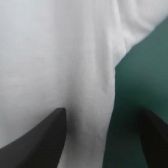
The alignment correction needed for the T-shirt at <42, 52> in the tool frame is 4.1 cm left and 4.7 cm up.
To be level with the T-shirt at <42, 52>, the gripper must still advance 1.1 cm.
